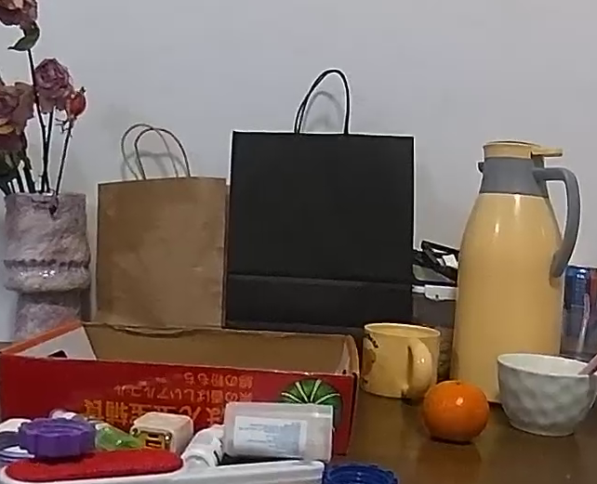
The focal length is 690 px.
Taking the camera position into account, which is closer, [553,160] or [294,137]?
[294,137]

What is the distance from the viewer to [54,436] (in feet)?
1.407

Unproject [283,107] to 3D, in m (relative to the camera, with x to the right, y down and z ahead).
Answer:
(-0.018, -0.208, 1.060)

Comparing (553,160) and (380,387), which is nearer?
(380,387)

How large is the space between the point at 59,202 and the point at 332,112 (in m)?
0.430

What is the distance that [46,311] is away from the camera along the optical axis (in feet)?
3.202

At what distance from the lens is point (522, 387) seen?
2.209ft

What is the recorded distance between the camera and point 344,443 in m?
0.581

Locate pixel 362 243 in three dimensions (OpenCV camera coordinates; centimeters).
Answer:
(8.6, 0.1, 93.9)

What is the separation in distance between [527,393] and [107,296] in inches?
25.22

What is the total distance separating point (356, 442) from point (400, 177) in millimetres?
423

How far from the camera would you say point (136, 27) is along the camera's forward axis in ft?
3.518

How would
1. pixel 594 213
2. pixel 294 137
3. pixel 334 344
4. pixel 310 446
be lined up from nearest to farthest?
1. pixel 310 446
2. pixel 334 344
3. pixel 294 137
4. pixel 594 213

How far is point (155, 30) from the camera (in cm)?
107.0

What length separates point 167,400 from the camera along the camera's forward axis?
58.4cm

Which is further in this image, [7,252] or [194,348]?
[7,252]

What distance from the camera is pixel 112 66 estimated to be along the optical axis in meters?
1.075

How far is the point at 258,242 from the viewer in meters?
0.953

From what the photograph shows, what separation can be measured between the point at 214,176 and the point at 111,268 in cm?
21.2

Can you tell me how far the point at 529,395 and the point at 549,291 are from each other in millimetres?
177

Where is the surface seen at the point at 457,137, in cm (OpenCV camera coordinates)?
(24.8, -16.4, 104.6)

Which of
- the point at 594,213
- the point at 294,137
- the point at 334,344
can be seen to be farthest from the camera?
the point at 594,213

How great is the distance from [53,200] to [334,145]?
0.407 m
